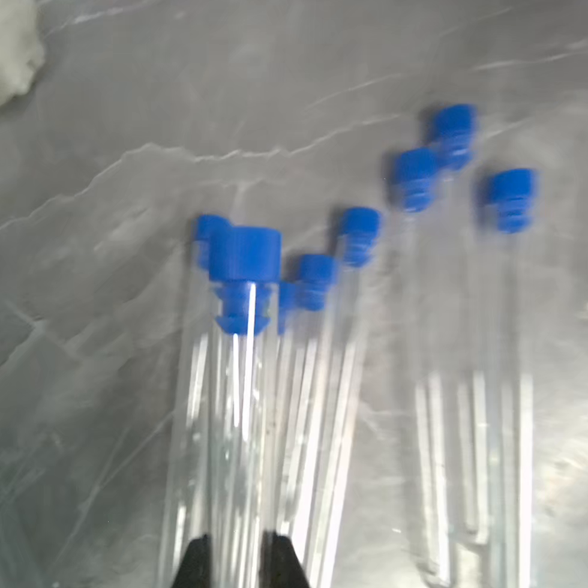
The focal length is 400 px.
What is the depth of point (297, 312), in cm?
17.5
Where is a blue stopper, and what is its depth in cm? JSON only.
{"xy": [416, 165], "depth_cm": 16.4}
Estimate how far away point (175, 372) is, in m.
0.182
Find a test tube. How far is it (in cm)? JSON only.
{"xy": [252, 518], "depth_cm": 17.2}
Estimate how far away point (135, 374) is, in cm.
18.6
